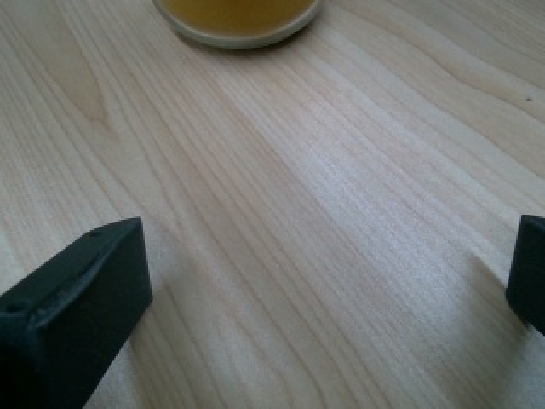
quick q: pixel (196, 97) farther from cam than pixel (365, 270)? Write 1 for yes and 0 for no.
Answer:
1
Work out how far pixel (11, 138) is from the camera's viewpoint. (Unit: centimetres) No need to be exact. Digits only.
Answer:
15
Looking at this photo, what's the depth of pixel (152, 34) in centimetres? No need to be exact. Digits only.
Answer:
16
Find the distance between pixel (491, 130) and pixel (114, 41). (Unit: centimetres) No need to be exact. Digits only.
Answer:
16
Which is nearer to us in this shot, pixel (491, 130) or pixel (114, 41)?
Answer:
pixel (491, 130)
